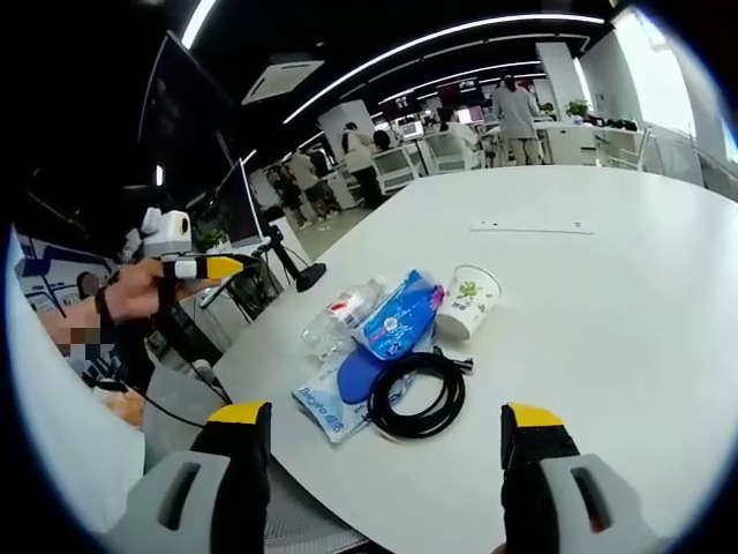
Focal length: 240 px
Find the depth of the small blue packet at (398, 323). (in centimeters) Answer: 33.4 centimeters
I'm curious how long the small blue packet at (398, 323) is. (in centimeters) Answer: 13.3 centimeters
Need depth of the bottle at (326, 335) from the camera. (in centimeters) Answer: 38.5 centimeters
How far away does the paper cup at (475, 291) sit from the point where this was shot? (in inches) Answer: 11.3 inches
